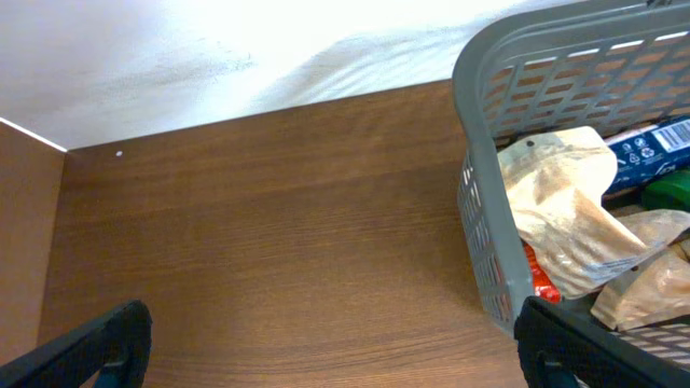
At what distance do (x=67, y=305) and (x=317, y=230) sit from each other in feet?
1.380

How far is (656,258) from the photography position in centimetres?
36.8

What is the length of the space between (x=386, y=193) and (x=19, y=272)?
1.916 ft

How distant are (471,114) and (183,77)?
1.394 feet

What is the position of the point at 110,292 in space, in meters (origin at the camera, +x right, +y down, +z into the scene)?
(-0.374, 0.155, 0.550)

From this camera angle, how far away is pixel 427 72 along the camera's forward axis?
22.22 inches

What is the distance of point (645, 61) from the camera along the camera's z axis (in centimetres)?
32.0

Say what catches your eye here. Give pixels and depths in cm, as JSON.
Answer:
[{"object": "white wall", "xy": [216, 55], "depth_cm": 47.2}]

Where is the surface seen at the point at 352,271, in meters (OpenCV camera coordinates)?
(0.008, 0.111, 0.509)

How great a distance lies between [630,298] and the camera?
1.239ft

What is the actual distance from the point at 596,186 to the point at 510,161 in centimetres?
8.7

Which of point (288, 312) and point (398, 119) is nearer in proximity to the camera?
point (288, 312)

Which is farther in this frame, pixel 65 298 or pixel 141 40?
pixel 65 298

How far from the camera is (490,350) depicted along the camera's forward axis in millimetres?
453

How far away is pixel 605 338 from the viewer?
0.220 ft

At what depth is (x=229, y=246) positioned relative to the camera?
54.7cm

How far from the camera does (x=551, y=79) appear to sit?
326 mm
